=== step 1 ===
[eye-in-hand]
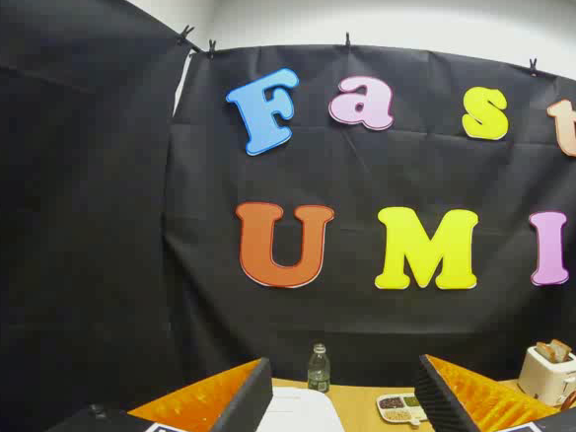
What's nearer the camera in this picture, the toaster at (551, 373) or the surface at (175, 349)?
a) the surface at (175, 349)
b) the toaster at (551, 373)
b) the toaster at (551, 373)
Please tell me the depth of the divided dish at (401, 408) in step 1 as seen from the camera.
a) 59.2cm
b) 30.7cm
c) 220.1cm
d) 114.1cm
a) 59.2cm
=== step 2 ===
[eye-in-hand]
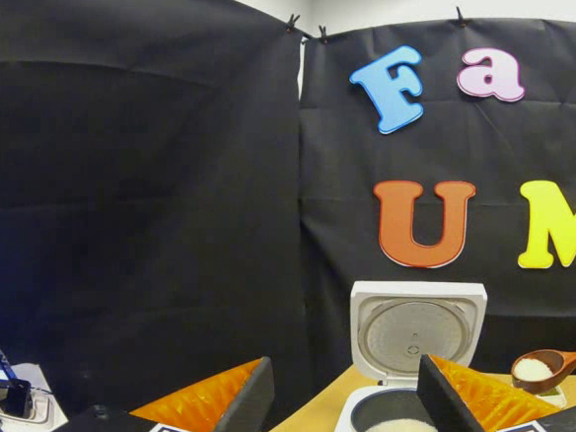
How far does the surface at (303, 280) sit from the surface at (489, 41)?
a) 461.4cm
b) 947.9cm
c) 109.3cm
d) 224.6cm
c) 109.3cm
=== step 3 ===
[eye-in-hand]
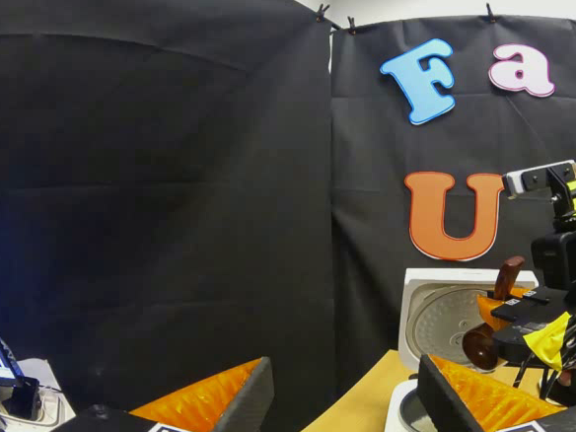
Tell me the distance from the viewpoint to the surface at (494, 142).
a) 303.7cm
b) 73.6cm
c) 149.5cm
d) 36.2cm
b) 73.6cm
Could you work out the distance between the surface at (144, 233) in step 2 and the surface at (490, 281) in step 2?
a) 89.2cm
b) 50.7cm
a) 89.2cm
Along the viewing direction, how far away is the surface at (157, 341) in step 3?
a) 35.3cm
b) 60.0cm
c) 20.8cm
b) 60.0cm
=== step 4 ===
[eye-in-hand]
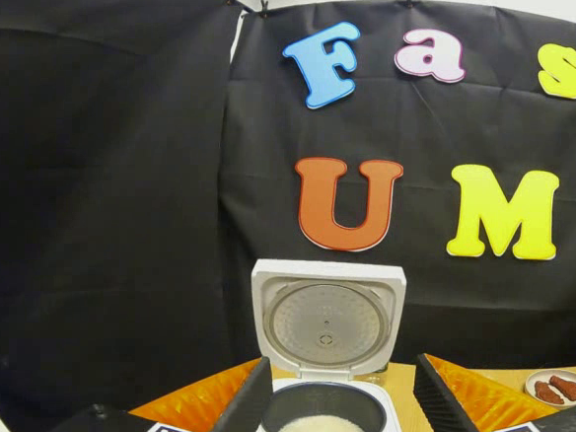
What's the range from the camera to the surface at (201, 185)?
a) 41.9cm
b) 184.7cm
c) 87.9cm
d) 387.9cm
c) 87.9cm
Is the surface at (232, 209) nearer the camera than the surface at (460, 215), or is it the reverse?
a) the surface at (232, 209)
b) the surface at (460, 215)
b) the surface at (460, 215)
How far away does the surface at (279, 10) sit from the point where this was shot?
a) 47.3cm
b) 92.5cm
b) 92.5cm
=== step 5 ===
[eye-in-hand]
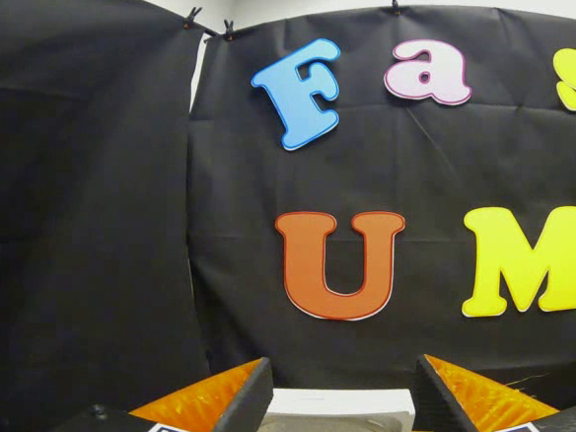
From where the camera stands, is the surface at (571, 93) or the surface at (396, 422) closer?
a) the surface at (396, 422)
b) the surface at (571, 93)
a) the surface at (396, 422)
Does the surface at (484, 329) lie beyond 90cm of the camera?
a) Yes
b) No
b) No
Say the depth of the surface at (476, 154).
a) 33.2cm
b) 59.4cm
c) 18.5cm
b) 59.4cm
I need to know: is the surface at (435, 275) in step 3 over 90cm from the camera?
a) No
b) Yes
a) No
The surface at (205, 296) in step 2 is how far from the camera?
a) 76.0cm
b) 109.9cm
a) 76.0cm
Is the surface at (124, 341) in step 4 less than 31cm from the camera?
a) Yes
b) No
b) No
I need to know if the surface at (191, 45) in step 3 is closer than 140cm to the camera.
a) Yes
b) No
a) Yes
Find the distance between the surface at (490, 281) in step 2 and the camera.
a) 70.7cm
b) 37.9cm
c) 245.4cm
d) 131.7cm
a) 70.7cm
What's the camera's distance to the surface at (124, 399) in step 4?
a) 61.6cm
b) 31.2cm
a) 61.6cm
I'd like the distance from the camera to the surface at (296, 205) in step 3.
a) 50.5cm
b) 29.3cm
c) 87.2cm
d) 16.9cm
c) 87.2cm
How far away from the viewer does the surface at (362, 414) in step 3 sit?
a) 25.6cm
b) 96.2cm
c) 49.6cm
c) 49.6cm
